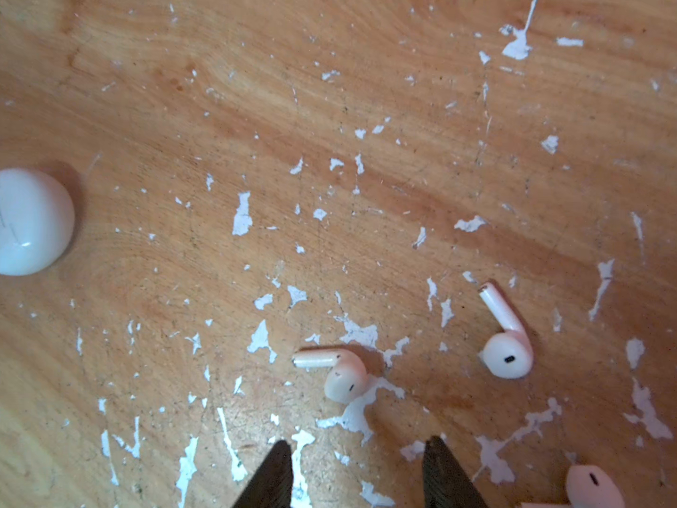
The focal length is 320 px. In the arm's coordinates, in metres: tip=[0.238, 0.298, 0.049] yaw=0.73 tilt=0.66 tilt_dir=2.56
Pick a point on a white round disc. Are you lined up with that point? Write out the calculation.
White round disc: at (18, 220)
Going straight down, the gripper lands at: (372, 422)
Gap right in the image ≈ -0.160 m
Gap up in the image ≈ 0.082 m
Image right, in the arm's axes = (cos(yaw), sin(yaw)) = (cos(0.73), sin(0.73)) = (0.745, 0.667)
Image up, in the arm's axes = (-sin(yaw), cos(yaw)) = (-0.667, 0.745)
Move = gap right × image right + gap up × image up = -0.160 × (0.745, 0.667) + 0.082 × (-0.667, 0.745) = (-0.174, -0.046) m
New position = tip + move = (0.238, 0.298) + (-0.174, -0.046) = (0.064, 0.252) m
Distance to move = √((-0.174)² + (-0.046)²) = 0.180 m
Lined up (within 0.02 m)? 0.180 ≥ 0.02, so no
